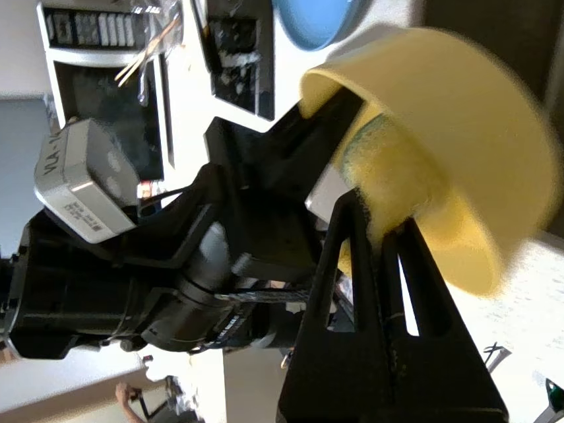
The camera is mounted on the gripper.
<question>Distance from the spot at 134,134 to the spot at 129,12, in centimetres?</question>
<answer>32.6</answer>
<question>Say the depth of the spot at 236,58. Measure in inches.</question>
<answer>29.4</answer>
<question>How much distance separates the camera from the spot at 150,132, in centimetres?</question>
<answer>130.5</answer>
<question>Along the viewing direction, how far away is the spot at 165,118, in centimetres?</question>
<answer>128.1</answer>
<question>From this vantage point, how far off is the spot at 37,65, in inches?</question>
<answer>57.1</answer>
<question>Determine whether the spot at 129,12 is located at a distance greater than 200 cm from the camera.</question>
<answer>no</answer>
